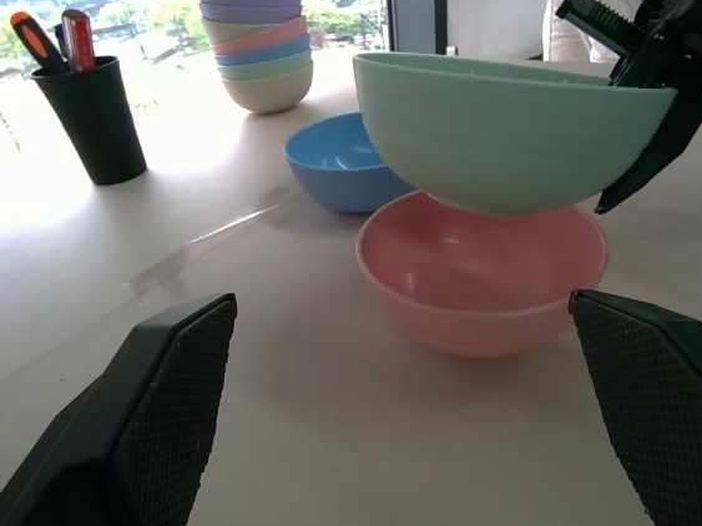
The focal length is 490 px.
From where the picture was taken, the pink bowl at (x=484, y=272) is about 306 millimetres away.
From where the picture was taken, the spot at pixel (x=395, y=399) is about 246 millimetres away.
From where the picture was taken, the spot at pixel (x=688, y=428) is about 66 millimetres away.
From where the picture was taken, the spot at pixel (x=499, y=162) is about 205 millimetres away.
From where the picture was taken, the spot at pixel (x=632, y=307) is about 84 millimetres away.
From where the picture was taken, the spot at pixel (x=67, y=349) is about 314 millimetres away.
